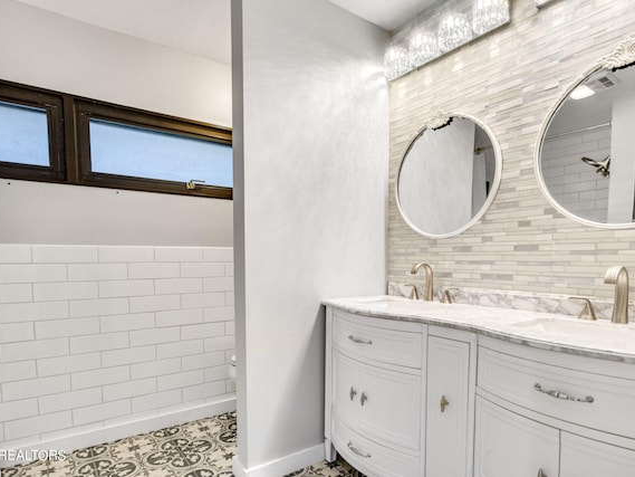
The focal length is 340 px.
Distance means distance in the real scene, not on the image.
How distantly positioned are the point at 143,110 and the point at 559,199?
2.45m

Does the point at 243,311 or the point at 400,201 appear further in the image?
the point at 400,201

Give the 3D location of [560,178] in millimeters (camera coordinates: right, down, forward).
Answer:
(1045, -259, 1425)

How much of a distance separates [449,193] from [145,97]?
6.73 feet

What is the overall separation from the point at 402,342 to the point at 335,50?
160 centimetres

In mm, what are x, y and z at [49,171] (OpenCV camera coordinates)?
(-1552, -388, 1970)

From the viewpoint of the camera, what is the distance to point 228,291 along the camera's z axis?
98.4 inches

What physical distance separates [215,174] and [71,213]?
96 centimetres

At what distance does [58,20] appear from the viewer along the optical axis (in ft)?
6.51

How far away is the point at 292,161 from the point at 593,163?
1.32 m

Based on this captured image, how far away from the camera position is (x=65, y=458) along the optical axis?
1.88 metres

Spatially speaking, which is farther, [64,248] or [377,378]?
[64,248]

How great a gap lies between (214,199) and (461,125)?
5.75 ft

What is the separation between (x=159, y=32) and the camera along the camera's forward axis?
85.8 inches

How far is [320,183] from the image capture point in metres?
1.85

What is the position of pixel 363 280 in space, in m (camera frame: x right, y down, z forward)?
(0.28, 0.26, 2.02)

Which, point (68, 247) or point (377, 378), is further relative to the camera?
point (68, 247)

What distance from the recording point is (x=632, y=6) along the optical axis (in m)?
1.24

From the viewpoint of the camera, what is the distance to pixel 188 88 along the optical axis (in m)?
2.42

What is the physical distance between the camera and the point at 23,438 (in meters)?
1.85

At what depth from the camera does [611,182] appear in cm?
131
